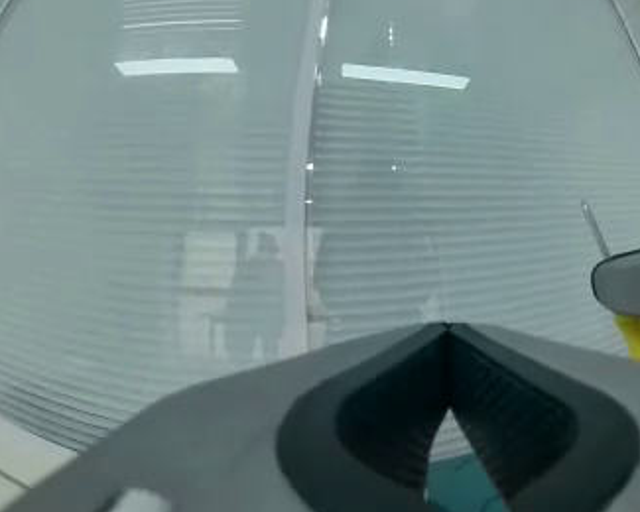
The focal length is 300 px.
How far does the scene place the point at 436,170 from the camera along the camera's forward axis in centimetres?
48.6

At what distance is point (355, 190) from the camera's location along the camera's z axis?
0.497 metres

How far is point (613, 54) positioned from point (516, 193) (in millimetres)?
661

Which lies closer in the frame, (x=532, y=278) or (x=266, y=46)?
(x=532, y=278)

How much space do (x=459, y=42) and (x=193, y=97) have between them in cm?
56.3

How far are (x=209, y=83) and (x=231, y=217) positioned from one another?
25.6 centimetres

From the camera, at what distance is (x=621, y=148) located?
17.33 inches

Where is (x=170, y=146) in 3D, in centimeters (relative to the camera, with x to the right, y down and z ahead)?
(-27.2, -17.4, 52.0)

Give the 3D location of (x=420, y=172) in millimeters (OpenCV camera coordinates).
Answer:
(171, -145, 489)

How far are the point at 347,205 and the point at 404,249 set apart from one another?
0.119 m

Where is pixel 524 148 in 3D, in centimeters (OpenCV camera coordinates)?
(40.1, -20.6, 47.0)

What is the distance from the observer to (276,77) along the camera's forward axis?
1.681 ft

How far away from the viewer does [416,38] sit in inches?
19.59

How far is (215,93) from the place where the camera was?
0.519m

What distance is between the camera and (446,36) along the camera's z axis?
49.3 cm

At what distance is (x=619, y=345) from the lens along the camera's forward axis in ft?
1.422

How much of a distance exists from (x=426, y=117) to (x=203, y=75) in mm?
435

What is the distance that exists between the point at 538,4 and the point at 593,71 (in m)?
0.263

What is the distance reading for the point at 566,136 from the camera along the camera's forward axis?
45.9cm
